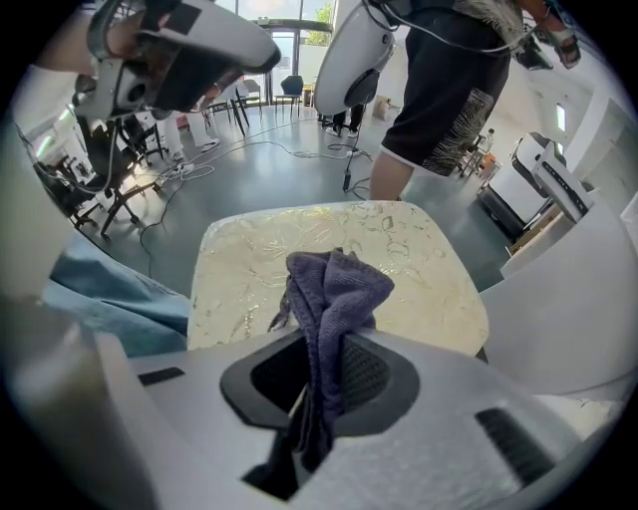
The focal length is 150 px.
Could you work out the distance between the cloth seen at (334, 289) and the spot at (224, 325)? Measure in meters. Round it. 0.10 meters
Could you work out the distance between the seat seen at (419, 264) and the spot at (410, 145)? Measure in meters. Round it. 0.38 meters
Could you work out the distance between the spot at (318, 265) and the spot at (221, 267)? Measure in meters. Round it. 0.10 meters
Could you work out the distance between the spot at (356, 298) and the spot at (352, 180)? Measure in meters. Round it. 1.12 meters
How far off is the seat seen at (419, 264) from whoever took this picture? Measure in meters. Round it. 0.15 meters
